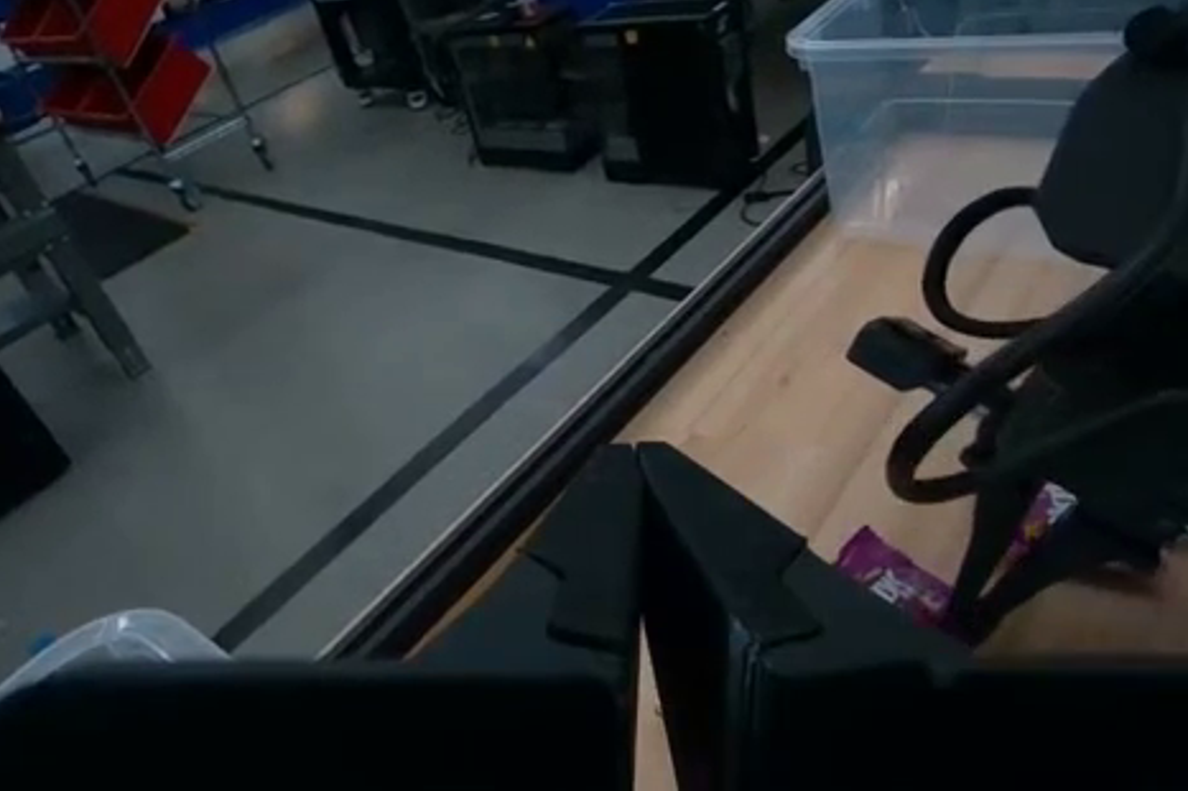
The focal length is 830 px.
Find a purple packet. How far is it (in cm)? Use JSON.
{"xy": [878, 565], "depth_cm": 36.8}
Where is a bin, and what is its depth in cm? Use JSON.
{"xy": [949, 52], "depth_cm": 46.4}
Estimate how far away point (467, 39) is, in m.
2.923
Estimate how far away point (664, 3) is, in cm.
248.6
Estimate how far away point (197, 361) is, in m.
2.491
